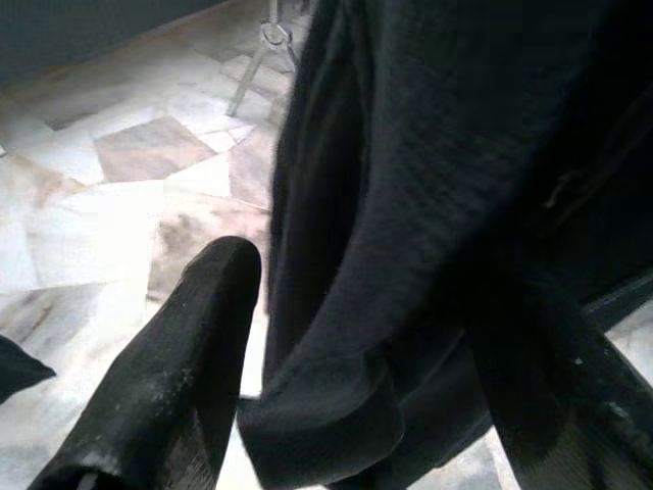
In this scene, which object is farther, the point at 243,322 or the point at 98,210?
the point at 98,210

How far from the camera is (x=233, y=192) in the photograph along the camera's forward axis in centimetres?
103.0

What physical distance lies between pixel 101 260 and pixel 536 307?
3.246ft

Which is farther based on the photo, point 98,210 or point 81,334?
point 98,210

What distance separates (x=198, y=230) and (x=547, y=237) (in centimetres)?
94.1

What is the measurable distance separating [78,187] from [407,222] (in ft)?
3.828

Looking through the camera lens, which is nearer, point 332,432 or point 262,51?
point 332,432

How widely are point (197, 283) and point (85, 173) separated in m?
1.170

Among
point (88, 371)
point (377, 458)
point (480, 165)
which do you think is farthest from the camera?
point (88, 371)

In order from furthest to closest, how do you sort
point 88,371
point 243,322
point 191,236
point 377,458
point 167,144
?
point 167,144
point 191,236
point 88,371
point 377,458
point 243,322

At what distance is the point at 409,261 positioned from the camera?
0.066 metres

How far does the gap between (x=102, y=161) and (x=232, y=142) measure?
0.344 m

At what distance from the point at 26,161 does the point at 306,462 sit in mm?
1282

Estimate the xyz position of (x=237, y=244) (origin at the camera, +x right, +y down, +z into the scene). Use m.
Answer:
(-0.020, -0.001, 0.091)

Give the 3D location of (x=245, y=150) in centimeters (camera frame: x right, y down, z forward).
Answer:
(-22.7, -27.2, 112.4)

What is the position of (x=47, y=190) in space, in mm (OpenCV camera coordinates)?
(-701, -148, 1013)

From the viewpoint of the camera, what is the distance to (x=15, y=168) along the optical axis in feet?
3.460

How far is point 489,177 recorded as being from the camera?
6.3cm

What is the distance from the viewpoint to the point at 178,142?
1138mm

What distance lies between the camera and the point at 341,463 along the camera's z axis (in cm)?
10.8

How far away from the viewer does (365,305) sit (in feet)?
0.240

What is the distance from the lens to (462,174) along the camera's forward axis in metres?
0.062

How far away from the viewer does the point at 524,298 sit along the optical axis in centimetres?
6.7
